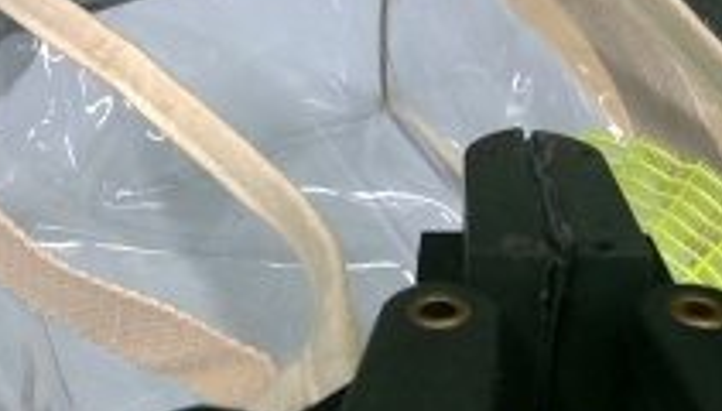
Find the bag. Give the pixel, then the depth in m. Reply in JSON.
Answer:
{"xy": [83, 203], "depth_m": 0.329}

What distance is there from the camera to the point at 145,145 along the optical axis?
0.34 metres

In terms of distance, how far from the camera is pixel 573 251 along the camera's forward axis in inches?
3.21

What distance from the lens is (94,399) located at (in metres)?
0.30

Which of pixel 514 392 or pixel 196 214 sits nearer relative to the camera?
pixel 514 392

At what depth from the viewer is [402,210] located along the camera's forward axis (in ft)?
1.12

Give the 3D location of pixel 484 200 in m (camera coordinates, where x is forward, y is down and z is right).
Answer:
(0.095, -0.001, 0.016)

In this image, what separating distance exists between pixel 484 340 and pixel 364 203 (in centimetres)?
27.4

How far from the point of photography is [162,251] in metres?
0.33

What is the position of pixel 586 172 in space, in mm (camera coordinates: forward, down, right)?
(107, -5, 33)

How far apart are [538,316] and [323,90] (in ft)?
1.00

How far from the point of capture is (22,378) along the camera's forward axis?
30.0cm

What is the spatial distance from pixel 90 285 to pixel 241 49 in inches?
9.63

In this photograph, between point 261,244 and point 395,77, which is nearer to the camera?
point 261,244

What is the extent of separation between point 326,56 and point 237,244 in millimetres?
113

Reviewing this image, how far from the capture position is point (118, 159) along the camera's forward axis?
333mm

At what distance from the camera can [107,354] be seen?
12.02 inches

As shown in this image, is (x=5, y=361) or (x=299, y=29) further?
(x=299, y=29)
